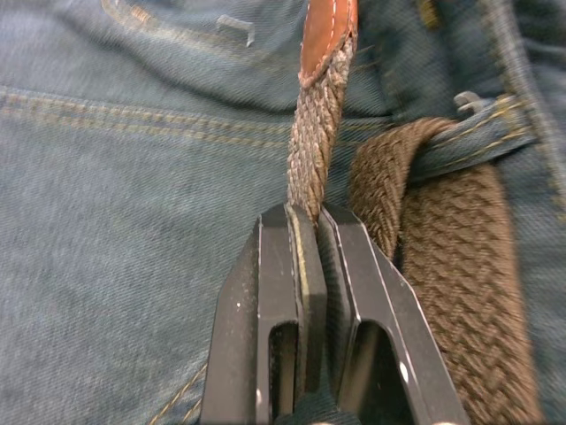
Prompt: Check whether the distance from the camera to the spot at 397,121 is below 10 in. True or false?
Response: true

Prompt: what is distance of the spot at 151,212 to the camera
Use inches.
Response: 5.0 in

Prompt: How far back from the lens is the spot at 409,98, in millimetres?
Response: 122 mm

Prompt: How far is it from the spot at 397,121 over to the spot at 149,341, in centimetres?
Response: 11.5 cm

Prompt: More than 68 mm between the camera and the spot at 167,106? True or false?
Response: true

